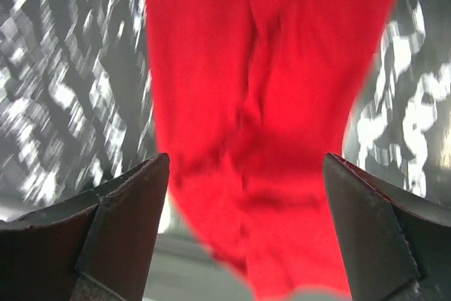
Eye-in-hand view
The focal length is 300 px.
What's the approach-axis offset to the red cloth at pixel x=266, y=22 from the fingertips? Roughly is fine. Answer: about 15 cm
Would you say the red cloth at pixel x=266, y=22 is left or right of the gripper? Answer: right
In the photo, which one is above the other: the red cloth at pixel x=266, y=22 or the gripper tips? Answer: the red cloth at pixel x=266, y=22
